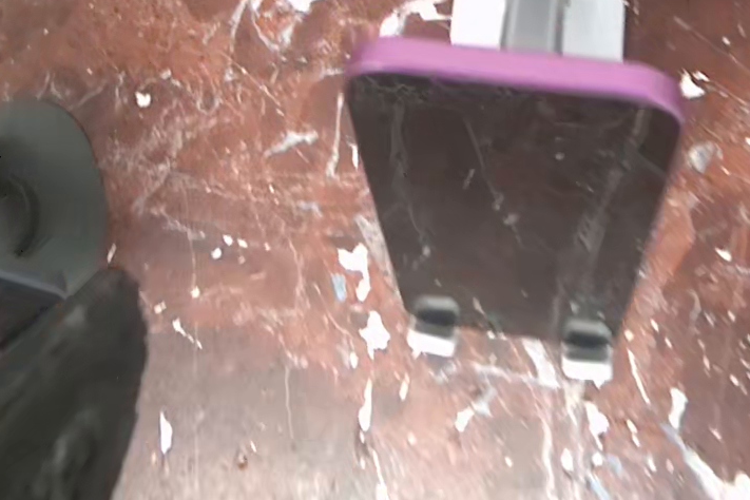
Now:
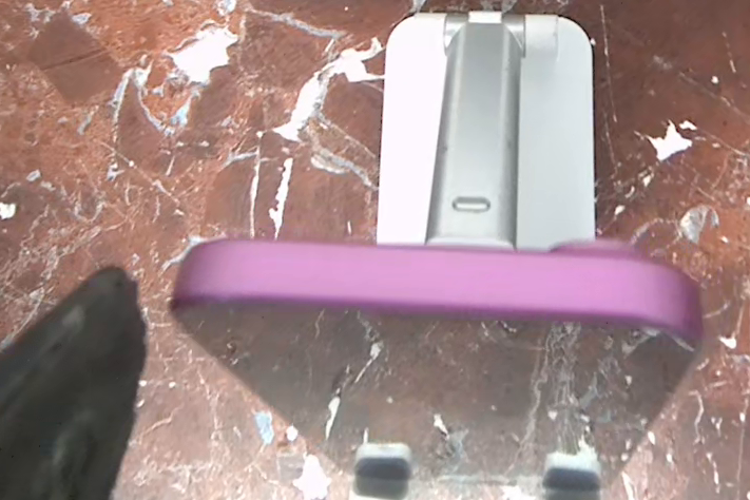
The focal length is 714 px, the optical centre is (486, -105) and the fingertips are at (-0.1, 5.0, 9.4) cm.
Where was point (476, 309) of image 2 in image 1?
[541, 89]
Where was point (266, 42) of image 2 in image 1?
out of view
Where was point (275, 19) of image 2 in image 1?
out of view
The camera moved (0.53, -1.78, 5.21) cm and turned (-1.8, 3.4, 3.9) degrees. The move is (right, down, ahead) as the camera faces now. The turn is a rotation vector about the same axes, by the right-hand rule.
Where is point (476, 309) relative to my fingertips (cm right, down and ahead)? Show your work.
Match in image 1: (541, 89)
Lens distortion: small
Corrected for the turn = (541, 89) rotated by (1.8, -3.4, -3.9) degrees = (510, 62)
Disparity in y = 62 - 309 = -247 px
Pixels from centre = 62 - (-105) = 167 px
Depth = (focal length * move down - pixels from centre * move ahead) / disparity = (714 * (-1.78) - 167 * 5.21) / (-247) = (-1270.92 - 870.07) / (-247) = -2140.99 / (-247) = 8.7 cm
Right of the camera: about -0.1 cm
Down from the camera: about 4.7 cm
Offset = (right, down, depth) - fingertips = (-0.1, 4.7, 8.7) - (-0.1, 5.0, 9.4) = (0.0, -0.3, -0.7) cm
Between the fingers? yes
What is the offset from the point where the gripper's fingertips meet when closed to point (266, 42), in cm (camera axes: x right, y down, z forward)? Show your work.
Match in image 1: out of view, so can't triangulate
Estimated depth: about 24.3 cm
Right of the camera: about -7.5 cm
Down from the camera: about 4.7 cm
Offset = (right, down, depth) - fingertips = (-7.5, 4.7, 24.3) - (-0.1, 5.0, 9.4) = (-7.4, -0.3, 14.9) cm
Between the fingers? no
